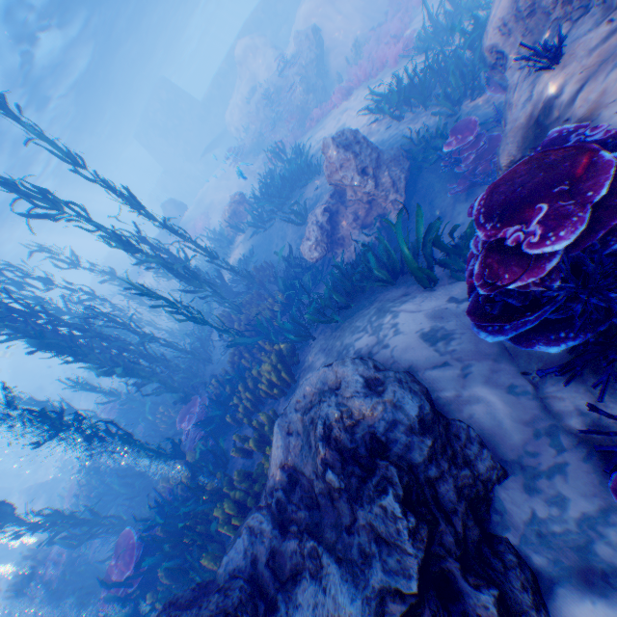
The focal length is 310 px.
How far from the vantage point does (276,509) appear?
374cm

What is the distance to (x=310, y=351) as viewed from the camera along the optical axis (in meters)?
7.25

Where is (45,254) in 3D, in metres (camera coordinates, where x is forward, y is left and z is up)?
(44.78, 38.13, 7.91)

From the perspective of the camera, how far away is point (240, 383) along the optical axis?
8.58 m

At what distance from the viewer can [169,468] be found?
25.1 feet

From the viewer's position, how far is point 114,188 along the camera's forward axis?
28.0 ft

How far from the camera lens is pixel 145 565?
573cm

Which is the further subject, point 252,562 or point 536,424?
point 252,562

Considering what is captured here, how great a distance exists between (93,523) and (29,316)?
5563 millimetres

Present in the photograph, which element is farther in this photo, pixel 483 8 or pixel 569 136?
pixel 483 8

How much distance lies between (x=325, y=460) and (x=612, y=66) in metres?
5.03

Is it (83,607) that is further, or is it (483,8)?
(483,8)

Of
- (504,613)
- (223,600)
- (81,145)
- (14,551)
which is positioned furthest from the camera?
(81,145)

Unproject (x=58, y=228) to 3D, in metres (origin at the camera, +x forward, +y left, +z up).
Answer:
(42.16, 34.19, 11.00)

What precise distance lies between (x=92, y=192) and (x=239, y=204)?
1820 inches

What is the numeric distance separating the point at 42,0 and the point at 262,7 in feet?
65.1

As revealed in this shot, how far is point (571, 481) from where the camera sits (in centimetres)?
256

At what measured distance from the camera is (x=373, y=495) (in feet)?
9.45

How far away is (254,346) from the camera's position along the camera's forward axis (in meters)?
9.01

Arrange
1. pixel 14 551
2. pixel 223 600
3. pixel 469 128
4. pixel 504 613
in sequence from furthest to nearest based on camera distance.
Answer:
pixel 14 551
pixel 469 128
pixel 223 600
pixel 504 613

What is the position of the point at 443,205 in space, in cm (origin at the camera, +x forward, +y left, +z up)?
(759, -333, 253)

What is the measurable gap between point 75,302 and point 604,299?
48.1ft

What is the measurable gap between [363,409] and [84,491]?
13.3 meters
